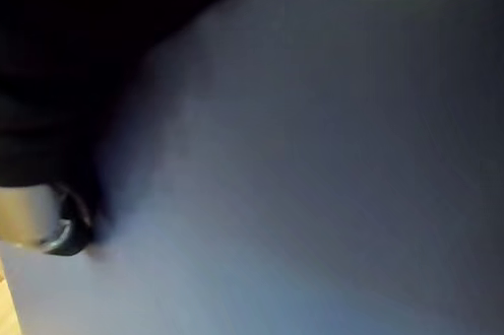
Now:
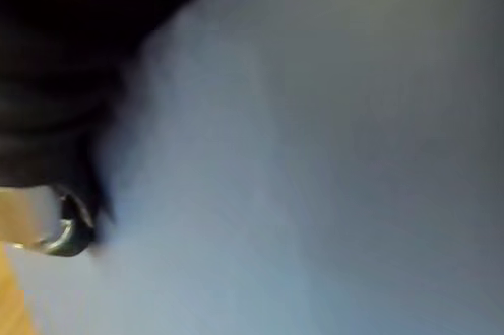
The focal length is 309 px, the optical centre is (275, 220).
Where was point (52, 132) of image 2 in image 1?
on the gripper
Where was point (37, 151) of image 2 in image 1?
on the gripper
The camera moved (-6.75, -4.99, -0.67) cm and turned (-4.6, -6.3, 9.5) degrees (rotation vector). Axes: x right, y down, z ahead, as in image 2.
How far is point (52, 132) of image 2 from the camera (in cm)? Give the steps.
In image 1: it moves with the camera, so can't triangulate
Depth ≈ 7.5 cm
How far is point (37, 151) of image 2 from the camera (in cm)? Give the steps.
In image 1: it moves with the camera, so can't triangulate
Depth ≈ 7.6 cm
